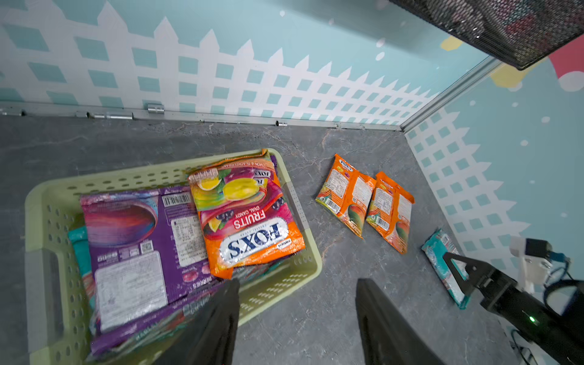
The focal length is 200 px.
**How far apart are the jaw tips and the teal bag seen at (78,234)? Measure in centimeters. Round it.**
29 cm.

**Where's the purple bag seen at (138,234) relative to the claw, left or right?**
Left.

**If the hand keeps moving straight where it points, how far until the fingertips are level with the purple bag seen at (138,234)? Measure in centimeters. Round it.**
13 cm.

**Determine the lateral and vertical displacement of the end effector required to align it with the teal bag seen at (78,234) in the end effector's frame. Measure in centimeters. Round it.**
Left: 25 cm, down: 8 cm.

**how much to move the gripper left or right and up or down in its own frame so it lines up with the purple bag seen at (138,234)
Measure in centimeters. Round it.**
Left: 19 cm, down: 8 cm.

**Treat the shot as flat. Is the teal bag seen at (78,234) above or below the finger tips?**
Above.

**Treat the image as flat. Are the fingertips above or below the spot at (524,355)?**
Above.

